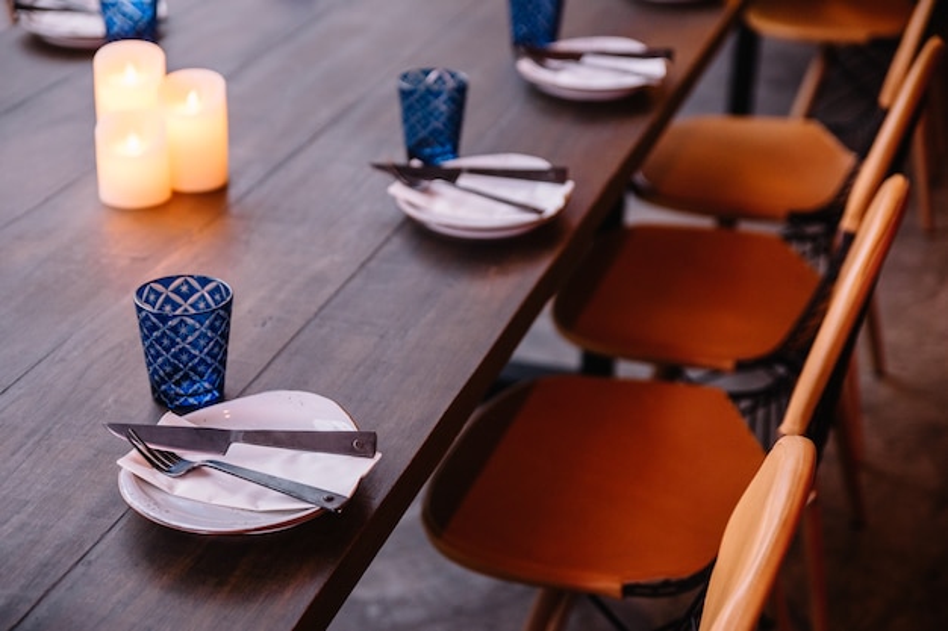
ok so the silver fork located at (252, 475) or the knife located at (249, 438), which is the big one
Answer: knife
What's the minimum gripper opening that fits around the blue drinking glass located at (185, 338) in m?
Answer: 0.07
Can you estimate how long the blue drinking glass located at (185, 338) is in m?
Answer: 0.11
What's the real length of the white folded napkin located at (255, 460), longest dimension in m?
Answer: 0.20
Depth estimate for the white folded napkin located at (255, 460), please. [m]
Answer: 1.71
How far from the camera would you say the knife located at (249, 438) is in m?
Answer: 1.72
